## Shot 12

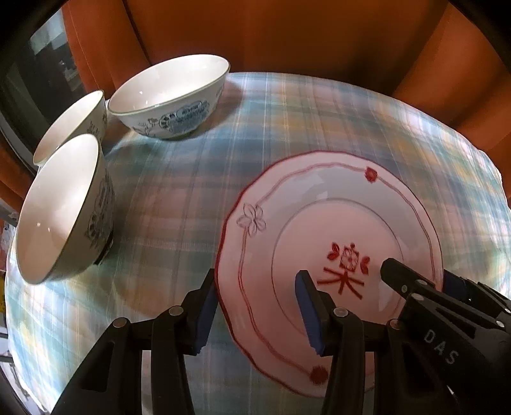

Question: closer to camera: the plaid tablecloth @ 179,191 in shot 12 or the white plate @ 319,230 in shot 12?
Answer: The white plate.

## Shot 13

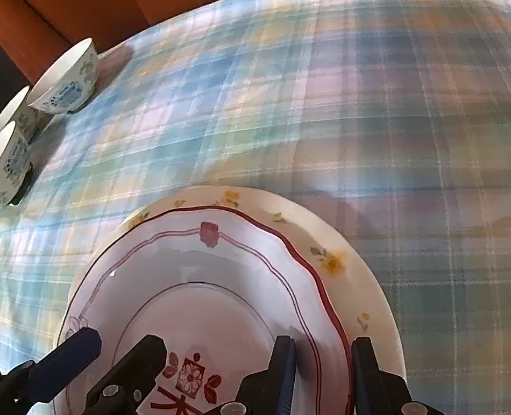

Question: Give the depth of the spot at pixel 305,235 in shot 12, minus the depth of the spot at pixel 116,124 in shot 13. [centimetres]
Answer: -21.2 cm.

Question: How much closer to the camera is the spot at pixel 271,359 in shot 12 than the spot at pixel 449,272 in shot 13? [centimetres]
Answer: 7.0 cm.

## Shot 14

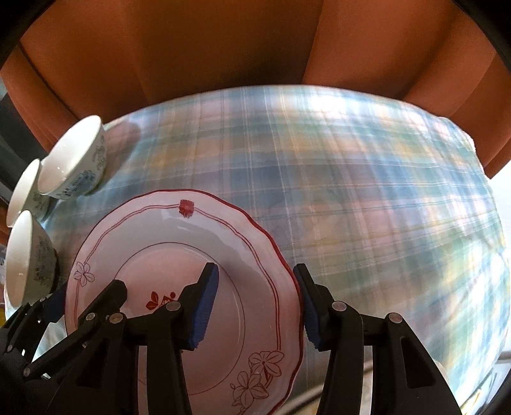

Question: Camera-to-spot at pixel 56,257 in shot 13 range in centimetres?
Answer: 27.8 cm.

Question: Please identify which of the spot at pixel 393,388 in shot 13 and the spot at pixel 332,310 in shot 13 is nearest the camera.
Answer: The spot at pixel 393,388 in shot 13.

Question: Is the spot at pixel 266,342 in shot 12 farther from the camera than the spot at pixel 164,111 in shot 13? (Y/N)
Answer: N.

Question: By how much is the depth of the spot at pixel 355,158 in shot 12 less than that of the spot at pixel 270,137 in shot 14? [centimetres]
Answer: 8.7 cm.

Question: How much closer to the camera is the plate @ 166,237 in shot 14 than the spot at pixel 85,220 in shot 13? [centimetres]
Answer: 15.5 cm.

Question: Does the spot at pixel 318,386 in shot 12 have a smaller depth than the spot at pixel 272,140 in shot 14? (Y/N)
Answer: Y.

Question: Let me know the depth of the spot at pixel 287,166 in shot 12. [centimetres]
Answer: 12.8 cm.

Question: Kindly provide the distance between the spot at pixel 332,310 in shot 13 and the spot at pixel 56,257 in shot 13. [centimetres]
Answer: 27.5 cm.

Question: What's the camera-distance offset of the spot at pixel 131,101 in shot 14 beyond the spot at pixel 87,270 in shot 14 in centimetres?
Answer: 13.8 cm.

